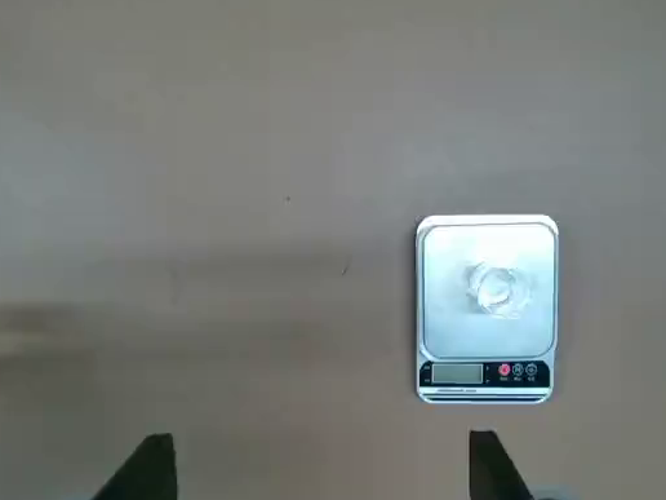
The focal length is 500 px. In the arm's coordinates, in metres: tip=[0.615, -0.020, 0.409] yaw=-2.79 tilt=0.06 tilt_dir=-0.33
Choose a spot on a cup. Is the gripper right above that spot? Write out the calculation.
Cup: at (500, 286)
Spot straight below the gripper: (365, 280)
Gap right in the image ≈ 0.139 m
Gap up in the image ≈ -0.002 m
Image right, in the arm's axes = (cos(yaw), sin(yaw)) = (cos(-2.79), sin(-2.79)) = (-0.939, -0.344)
Image up, in the arm's axes = (-sin(yaw), cos(yaw)) = (0.344, -0.939)
Move = gap right · image right + gap up · image up = 0.139 · (-0.939, -0.344) + (-0.002) · (0.344, -0.939) = (-0.131, -0.046) m
New position = tip + move = (0.615, -0.020) + (-0.131, -0.046) = (0.484, -0.066) m
Distance to move = √((-0.131)² + (-0.046)²) = 0.139 m
Lined up (within 0.02 m)? 0.139 ≥ 0.02, so no
